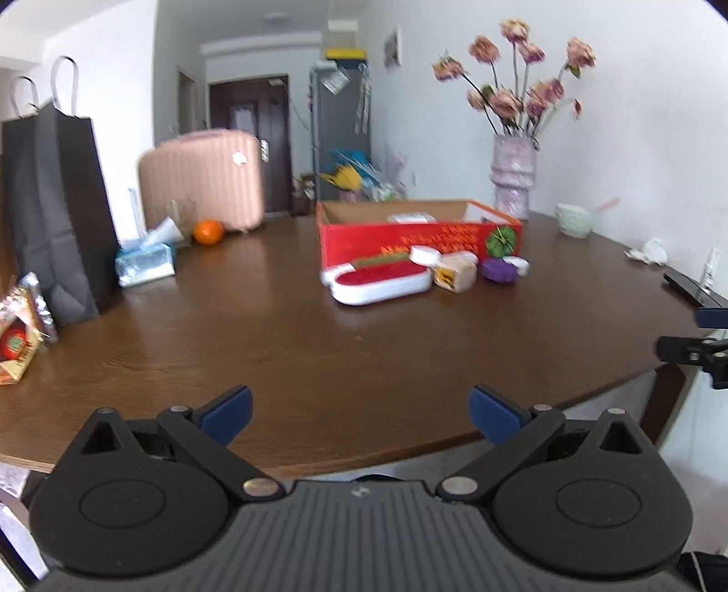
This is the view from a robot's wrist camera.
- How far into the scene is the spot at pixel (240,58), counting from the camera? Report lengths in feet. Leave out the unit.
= 12.0
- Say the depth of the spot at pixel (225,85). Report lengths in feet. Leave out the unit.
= 12.5
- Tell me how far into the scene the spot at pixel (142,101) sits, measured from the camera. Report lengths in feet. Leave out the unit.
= 6.6
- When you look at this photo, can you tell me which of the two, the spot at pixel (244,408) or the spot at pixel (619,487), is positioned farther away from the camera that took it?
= spot at pixel (244,408)
